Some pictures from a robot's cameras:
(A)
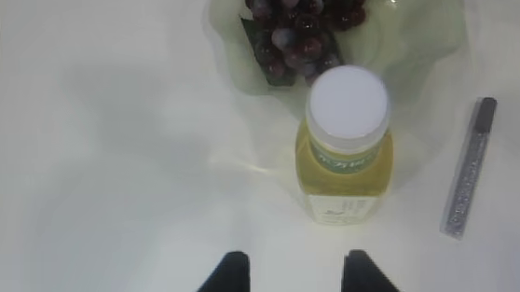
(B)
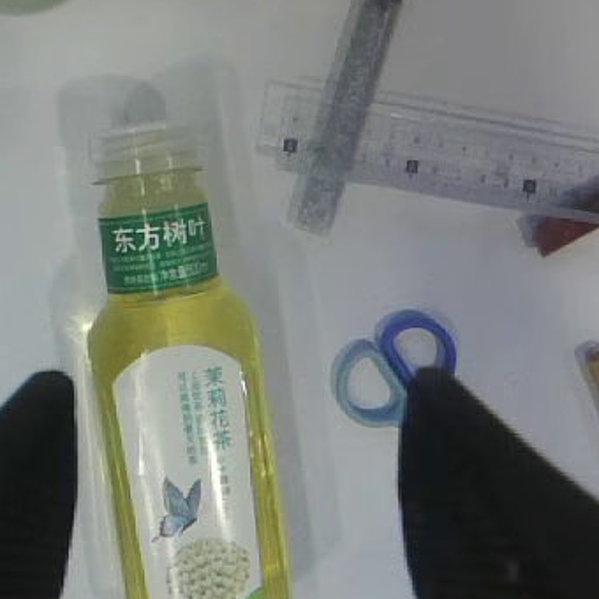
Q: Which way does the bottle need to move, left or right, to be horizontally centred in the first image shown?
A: left
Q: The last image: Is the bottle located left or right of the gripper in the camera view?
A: left
